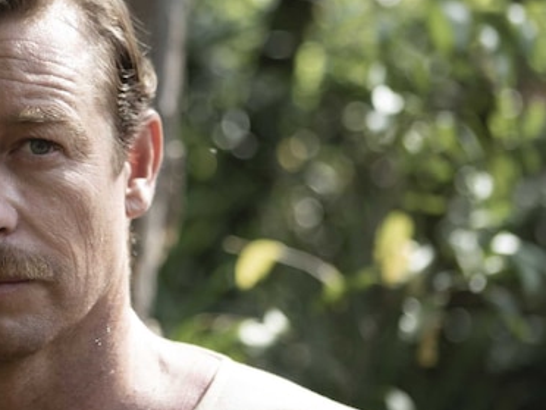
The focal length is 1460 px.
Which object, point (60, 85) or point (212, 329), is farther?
point (212, 329)

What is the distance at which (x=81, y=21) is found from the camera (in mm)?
2007

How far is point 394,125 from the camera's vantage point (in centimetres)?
375

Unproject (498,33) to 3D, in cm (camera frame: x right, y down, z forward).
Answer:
(56, -43, 369)

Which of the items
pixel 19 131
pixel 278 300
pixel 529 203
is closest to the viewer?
pixel 19 131

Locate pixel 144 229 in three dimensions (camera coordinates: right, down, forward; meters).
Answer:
(-0.28, 0.05, 3.16)

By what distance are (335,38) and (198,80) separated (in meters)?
0.51

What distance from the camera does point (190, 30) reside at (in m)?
5.27

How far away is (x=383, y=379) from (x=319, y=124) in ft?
5.03

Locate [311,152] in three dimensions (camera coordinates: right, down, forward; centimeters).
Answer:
(14, -19, 536)

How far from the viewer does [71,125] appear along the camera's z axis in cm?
192

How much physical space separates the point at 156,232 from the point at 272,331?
0.34 metres

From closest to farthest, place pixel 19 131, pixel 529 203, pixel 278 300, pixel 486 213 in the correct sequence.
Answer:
pixel 19 131, pixel 486 213, pixel 278 300, pixel 529 203

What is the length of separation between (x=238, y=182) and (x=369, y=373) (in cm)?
141

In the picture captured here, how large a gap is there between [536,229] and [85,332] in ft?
12.2

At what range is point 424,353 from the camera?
3.44 metres

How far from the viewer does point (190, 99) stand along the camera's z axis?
520 centimetres

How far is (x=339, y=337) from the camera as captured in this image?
173 inches

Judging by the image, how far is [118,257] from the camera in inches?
78.7

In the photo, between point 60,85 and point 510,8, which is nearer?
point 60,85

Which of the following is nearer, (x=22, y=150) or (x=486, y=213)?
(x=22, y=150)

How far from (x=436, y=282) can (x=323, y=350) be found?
2.49 feet

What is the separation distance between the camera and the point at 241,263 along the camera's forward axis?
341 centimetres
